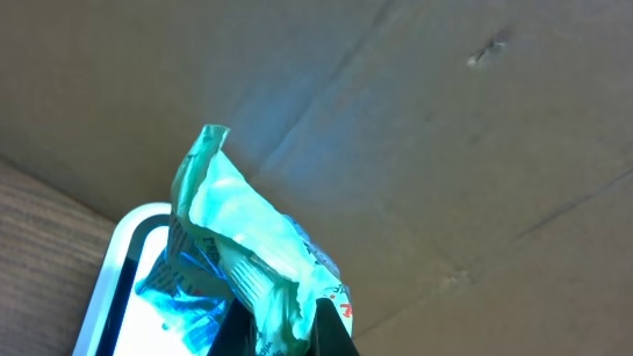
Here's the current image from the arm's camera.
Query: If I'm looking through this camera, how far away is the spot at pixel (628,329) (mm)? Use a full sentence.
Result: The spot at pixel (628,329) is at a depth of 250 mm.
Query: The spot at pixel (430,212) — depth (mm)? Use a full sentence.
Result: From the viewpoint of this photo, the spot at pixel (430,212) is 218 mm away.
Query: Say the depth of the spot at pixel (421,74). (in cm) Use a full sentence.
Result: The estimated depth of the spot at pixel (421,74) from the camera is 17.3 cm.
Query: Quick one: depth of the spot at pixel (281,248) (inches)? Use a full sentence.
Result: The range from the camera to the spot at pixel (281,248) is 3.4 in.
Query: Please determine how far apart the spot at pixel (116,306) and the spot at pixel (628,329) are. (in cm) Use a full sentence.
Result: In the real scene, the spot at pixel (116,306) and the spot at pixel (628,329) are separated by 30.1 cm, point to point.
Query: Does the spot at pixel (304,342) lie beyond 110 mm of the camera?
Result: no
